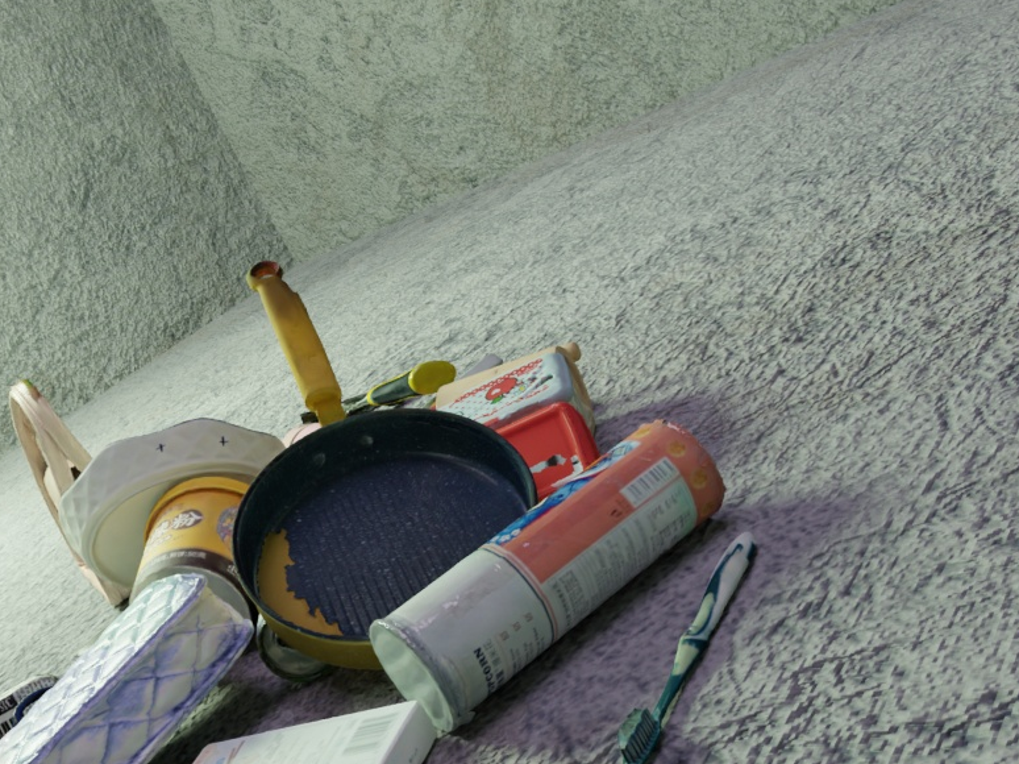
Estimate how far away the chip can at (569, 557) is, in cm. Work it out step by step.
Opposite edges: (395, 687), (709, 454)
Real size parallel to the image plane ≈ 22.1 cm
Size in the image = √((709 − 395)² + (687 − 454)²) = 391 px
Focal length ≈ 1210 px
Distance from the camera = focal length × real size ÷ size in the image = 1210 × 22.1 ÷ 391 = 68.4 cm
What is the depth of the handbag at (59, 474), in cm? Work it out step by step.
Opposite edges: (26, 380), (117, 607)
Real size parallel to the image plane ≈ 24.7 cm
Size in the image = √((117 − 26)² + (607 − 380)²) = 245 px
Distance from the camera = focal length × real size ÷ size in the image = 1210 × 24.7 ÷ 245 = 122.0 cm
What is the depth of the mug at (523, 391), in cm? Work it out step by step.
Opposite edges: (433, 407), (579, 372)
Real size parallel to the image plane ≈ 12.2 cm
Size in the image = √((579 − 433)² + (407 − 372)²) = 150 px
Distance from the camera = focal length × real size ÷ size in the image = 1210 × 12.2 ÷ 150 = 98.4 cm
